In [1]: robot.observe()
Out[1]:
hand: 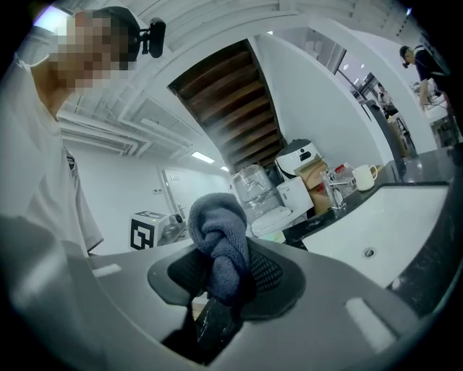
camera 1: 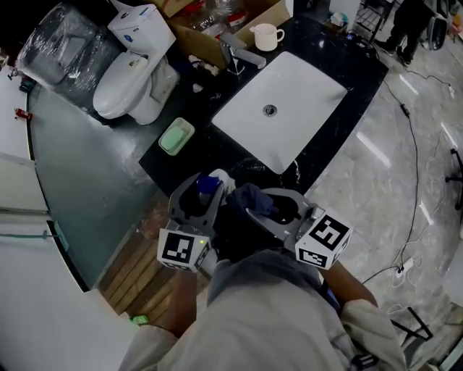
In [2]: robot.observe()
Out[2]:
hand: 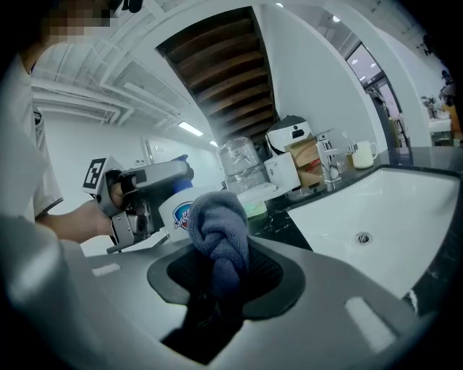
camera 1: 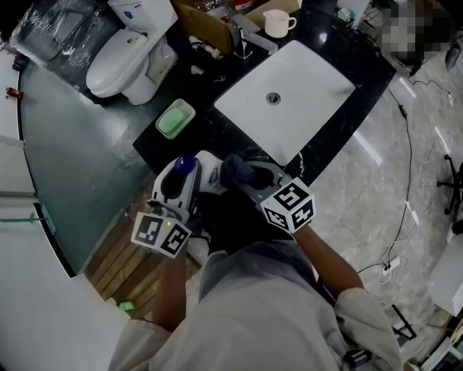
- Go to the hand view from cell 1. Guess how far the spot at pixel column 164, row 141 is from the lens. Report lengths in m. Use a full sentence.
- The camera is separated from the spot at pixel column 164, row 141 by 2.00 metres.
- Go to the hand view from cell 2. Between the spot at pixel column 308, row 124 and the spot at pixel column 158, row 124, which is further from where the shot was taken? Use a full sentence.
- Comparing how far the spot at pixel column 158, row 124 and the spot at pixel column 308, row 124 are from the camera, the farther is the spot at pixel column 158, row 124.
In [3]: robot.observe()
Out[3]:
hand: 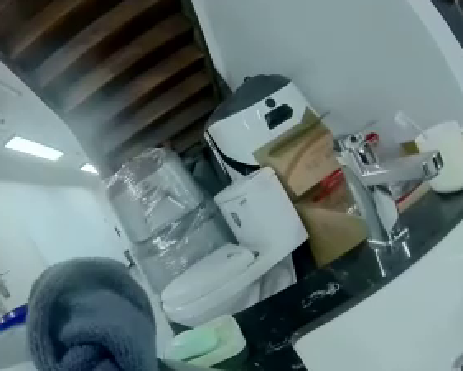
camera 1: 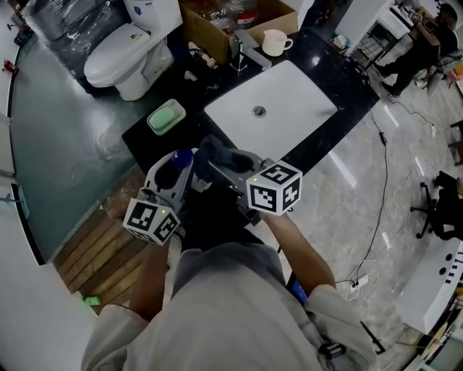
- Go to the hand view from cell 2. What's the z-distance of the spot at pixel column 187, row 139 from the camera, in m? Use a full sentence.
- In camera coordinates, the spot at pixel column 187, row 139 has a depth of 3.38 metres.
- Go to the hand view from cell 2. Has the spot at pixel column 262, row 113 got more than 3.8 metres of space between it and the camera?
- no
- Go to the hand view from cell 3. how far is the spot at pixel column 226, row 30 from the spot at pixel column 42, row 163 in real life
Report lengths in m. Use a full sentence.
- As the crow flies, the spot at pixel column 42, row 163 to the spot at pixel column 226, row 30 is 3.29 metres.
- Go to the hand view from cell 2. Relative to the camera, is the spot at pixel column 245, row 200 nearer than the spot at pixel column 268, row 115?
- yes
